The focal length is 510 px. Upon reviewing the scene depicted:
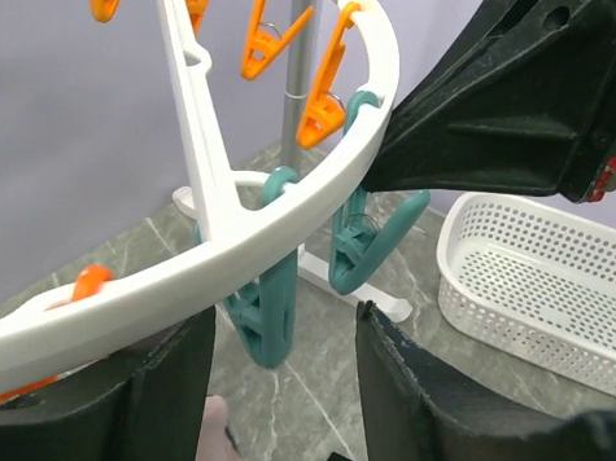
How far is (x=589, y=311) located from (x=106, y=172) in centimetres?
67.0

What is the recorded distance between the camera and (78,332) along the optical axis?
9.8cm

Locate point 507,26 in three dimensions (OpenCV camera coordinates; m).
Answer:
(0.069, -0.070, 0.178)

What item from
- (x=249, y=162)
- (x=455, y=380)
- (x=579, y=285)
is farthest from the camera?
(x=249, y=162)

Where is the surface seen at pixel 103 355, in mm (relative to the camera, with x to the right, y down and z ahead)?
(-42, 26, 103)

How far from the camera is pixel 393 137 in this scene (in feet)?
0.574

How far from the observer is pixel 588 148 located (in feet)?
0.602

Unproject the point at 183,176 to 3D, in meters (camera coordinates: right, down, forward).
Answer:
(-0.184, -0.079, 0.754)

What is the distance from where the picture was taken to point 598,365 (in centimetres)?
55.3

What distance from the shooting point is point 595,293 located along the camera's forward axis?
72.1 centimetres

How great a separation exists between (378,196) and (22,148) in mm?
511

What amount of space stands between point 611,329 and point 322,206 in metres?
0.687

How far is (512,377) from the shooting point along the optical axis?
59.6 cm

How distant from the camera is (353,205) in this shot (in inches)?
7.17

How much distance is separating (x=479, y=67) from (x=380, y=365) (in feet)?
0.378

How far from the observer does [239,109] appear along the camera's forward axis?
79.4 cm

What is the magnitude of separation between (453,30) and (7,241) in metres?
0.634

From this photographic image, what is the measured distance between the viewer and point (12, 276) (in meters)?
0.588

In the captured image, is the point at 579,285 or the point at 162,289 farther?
the point at 579,285

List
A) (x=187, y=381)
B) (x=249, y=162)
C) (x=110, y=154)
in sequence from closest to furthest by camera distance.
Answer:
(x=187, y=381) < (x=110, y=154) < (x=249, y=162)

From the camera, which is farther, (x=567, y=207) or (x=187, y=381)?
(x=567, y=207)

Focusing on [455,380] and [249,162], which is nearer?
[455,380]

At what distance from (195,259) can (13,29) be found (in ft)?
1.587
